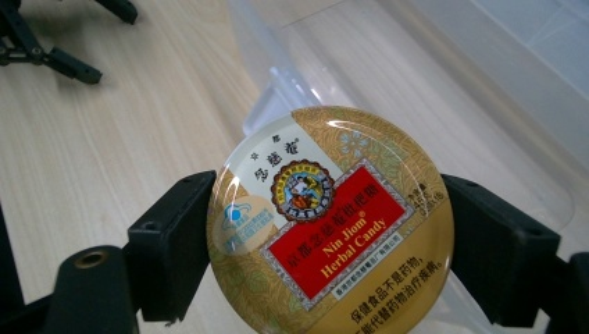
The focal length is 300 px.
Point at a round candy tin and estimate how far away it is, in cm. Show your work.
Pixel: (329, 226)
Edge pixels: (209, 219), (452, 219)
Size in pixels = 452 - 209 = 243 px
Physical size ≈ 6.0 cm
Depth = focal length · physical size / size in pixels = 300 · 6.0 / 243 = 7.4 cm
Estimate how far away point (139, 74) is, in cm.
30.5
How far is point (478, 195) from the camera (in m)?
0.076
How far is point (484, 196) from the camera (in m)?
0.076
